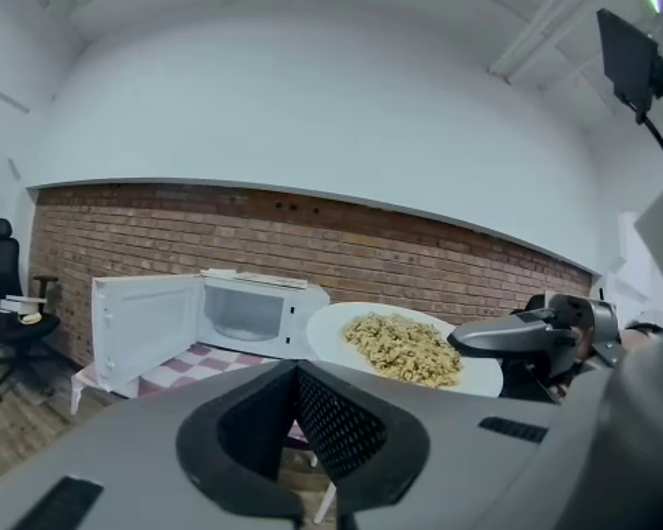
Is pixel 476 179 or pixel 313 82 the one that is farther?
pixel 476 179

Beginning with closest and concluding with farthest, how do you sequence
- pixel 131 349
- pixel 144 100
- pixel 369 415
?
pixel 369 415 < pixel 131 349 < pixel 144 100

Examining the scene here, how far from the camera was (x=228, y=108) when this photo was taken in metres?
0.815

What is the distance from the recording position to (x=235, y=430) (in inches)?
2.29

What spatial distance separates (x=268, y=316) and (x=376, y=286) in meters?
0.565

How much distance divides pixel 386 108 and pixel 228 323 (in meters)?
1.301

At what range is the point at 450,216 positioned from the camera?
99.1cm

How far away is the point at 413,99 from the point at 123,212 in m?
1.837

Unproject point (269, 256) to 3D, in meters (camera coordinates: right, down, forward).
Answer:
(-0.306, -0.044, 0.998)

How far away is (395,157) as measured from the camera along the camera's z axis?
94.0 centimetres

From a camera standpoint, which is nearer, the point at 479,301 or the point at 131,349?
the point at 131,349

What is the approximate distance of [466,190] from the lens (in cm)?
100.5

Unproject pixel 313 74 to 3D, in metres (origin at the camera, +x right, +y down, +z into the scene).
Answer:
(-0.054, -1.026, 0.871)

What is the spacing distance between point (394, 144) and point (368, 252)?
22.06 inches

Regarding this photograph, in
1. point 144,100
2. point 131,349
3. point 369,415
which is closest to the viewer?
point 369,415

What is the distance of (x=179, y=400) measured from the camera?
5.6 centimetres

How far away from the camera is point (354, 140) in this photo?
35.80 inches

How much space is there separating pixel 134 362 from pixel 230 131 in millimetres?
1029

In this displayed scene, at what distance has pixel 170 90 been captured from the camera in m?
0.751

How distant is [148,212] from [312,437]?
136.3 cm

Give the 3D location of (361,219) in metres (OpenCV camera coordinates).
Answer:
(0.158, -0.236, 1.063)

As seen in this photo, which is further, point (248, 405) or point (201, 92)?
point (201, 92)

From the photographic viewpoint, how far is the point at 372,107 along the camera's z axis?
3.014 feet
